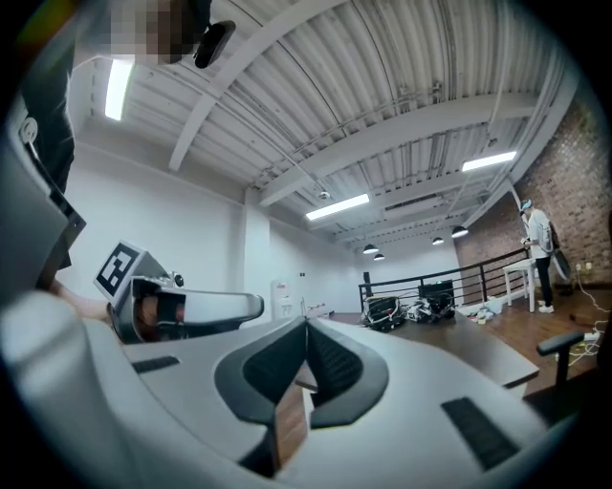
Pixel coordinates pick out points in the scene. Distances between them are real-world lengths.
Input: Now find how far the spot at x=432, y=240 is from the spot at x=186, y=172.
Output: Roughly 7.79 m
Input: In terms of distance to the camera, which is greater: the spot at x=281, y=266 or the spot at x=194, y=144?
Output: The spot at x=281, y=266
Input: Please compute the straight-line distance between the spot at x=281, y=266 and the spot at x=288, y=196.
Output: Roughly 1.57 m
